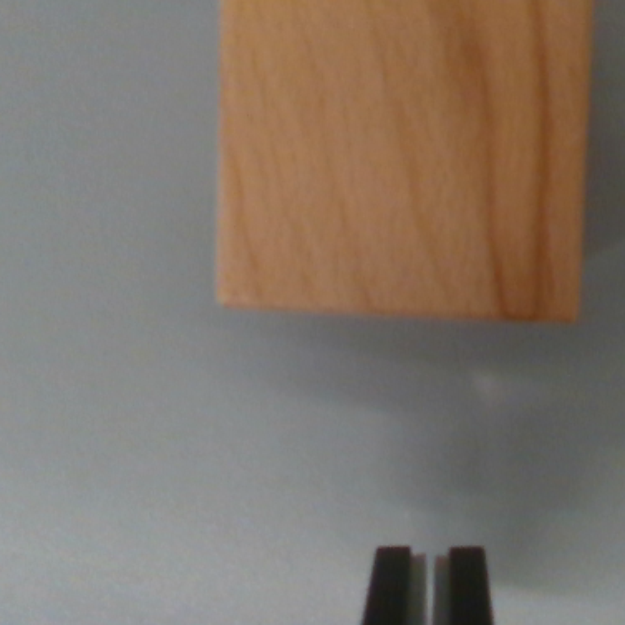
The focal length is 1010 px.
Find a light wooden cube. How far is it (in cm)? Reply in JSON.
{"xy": [405, 82], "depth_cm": 11.8}
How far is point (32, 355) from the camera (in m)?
0.165
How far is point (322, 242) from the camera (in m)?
0.120
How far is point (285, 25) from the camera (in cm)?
11.8
